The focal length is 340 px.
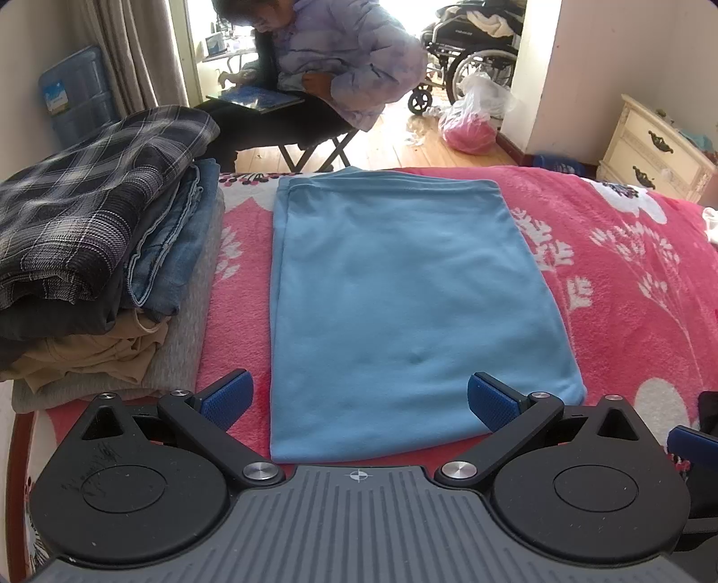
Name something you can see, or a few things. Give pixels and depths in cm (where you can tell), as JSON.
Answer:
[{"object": "wheelchair", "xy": [471, 54], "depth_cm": 133.3}, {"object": "pink flowered blanket", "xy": [628, 291], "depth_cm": 28.4}, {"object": "cream nightstand", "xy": [655, 148]}, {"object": "seated person", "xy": [323, 76], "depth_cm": 74.0}, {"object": "plastic bag", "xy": [471, 121], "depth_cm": 134.6}, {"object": "light blue garment", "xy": [404, 305], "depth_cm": 26.2}]

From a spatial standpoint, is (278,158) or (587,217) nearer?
(587,217)

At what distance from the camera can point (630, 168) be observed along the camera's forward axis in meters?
1.015

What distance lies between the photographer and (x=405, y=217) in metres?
0.318

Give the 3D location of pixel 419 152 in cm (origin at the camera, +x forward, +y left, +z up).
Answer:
(144.1, -27.4, 66.1)

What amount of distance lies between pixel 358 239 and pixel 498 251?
0.433 ft

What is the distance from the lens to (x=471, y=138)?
137.7cm

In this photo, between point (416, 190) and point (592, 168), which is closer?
point (416, 190)

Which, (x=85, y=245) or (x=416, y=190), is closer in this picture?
(x=85, y=245)

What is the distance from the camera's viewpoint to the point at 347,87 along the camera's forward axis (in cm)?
70.0

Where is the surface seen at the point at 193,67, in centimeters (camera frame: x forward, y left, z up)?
(109.5, 74.7, 101.1)

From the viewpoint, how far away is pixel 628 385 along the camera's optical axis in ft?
0.734

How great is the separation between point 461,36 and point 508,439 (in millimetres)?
1872

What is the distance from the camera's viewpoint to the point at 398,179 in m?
0.344

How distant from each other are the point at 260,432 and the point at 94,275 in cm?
14.5

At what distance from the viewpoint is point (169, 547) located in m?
0.035

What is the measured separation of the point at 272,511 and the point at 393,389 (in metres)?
0.181

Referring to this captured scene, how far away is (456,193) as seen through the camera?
340mm
